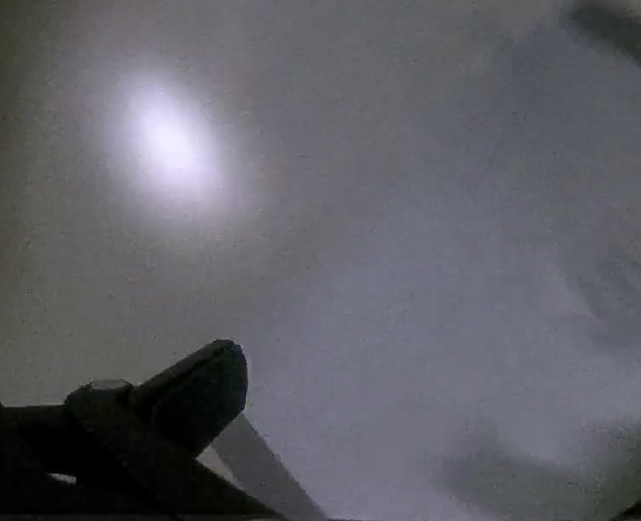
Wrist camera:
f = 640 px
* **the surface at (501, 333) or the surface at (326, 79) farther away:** surface at (326, 79)
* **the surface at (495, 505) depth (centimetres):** 34.8
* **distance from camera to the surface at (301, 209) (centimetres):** 49.7
